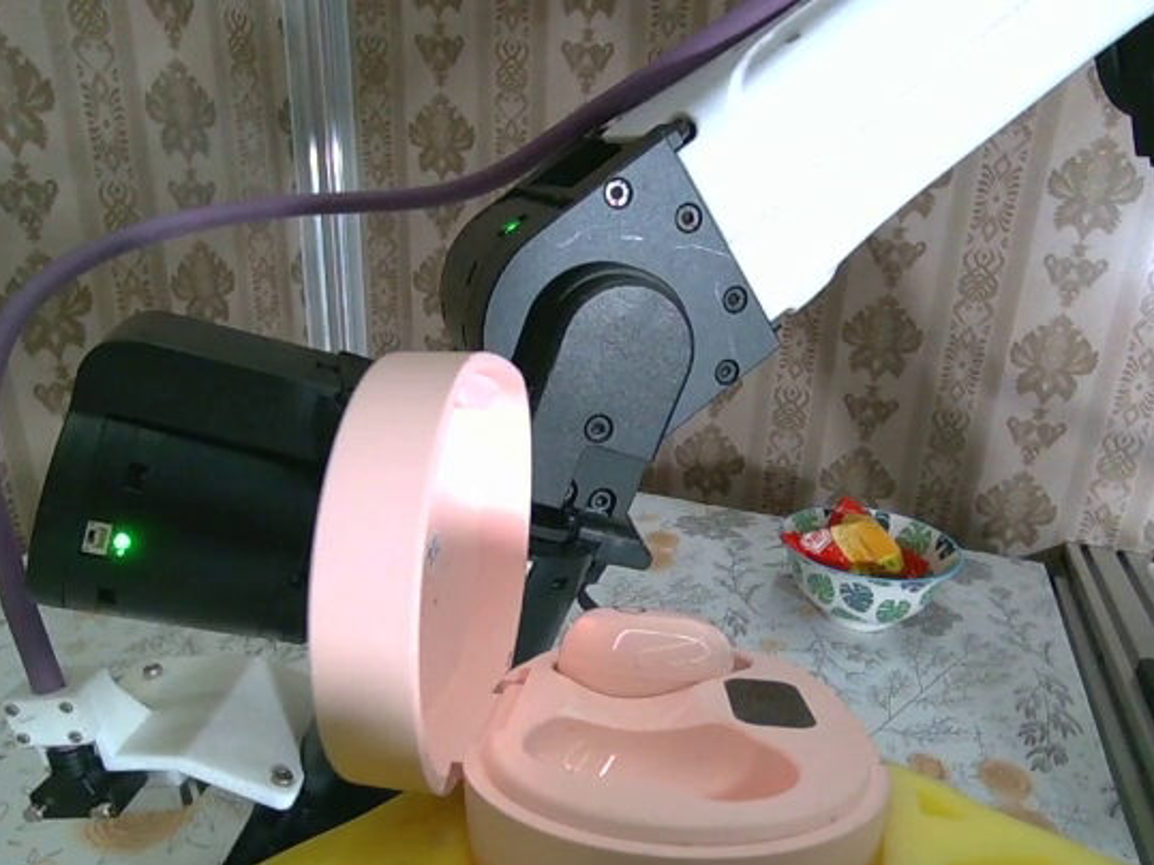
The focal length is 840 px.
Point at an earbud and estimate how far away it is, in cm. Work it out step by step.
Pixel: (628, 654)
Endpoints: (559, 654), (733, 654)
Span in the image = 733 − 559 = 174 px
Actual span ≈ 1.9 cm
Depth = focal length × actual span ÷ span in the image = 840 × 1.9 ÷ 174 = 9.2 cm
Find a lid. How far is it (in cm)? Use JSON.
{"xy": [424, 512], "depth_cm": 5.9}
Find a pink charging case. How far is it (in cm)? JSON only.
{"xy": [675, 797], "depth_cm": 6.5}
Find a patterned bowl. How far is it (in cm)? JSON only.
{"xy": [857, 600], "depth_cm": 53.1}
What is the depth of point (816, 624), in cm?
56.7
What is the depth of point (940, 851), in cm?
6.9
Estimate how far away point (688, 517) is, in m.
0.727
